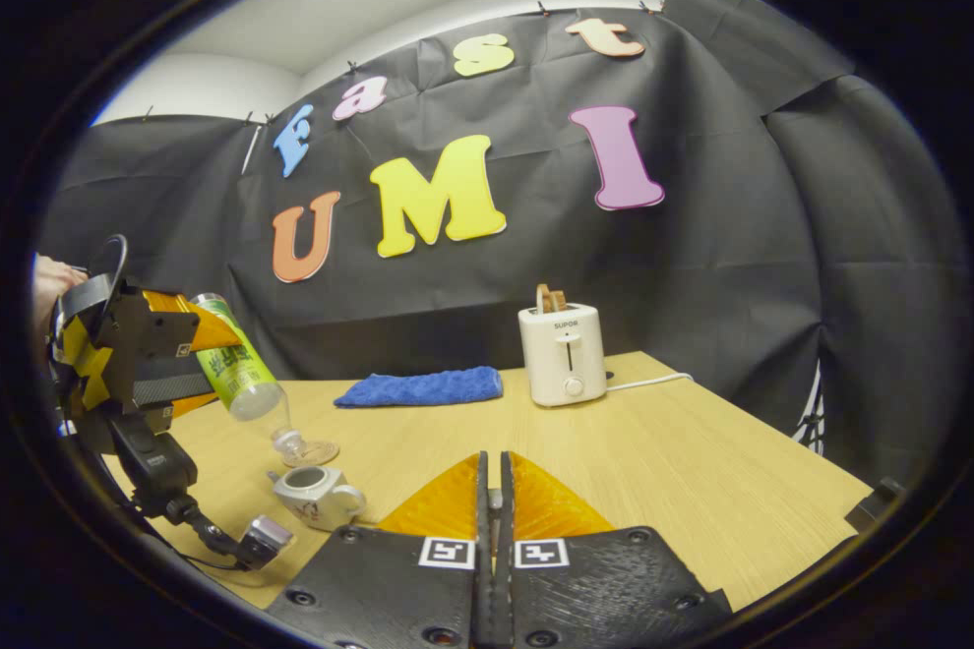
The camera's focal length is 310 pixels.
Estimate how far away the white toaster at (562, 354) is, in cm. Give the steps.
Physical size ≈ 12.5 cm
Opposite edges: (524, 359), (602, 349)
Apparent size = sqrt((602 - 524)^2 + (359 - 349)^2) = 79 px
Distance = focal length * physical size / apparent size = 310 * 12.5 / 79 = 49.1 cm
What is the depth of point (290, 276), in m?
0.867
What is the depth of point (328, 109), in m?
0.836
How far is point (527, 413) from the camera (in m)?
0.476
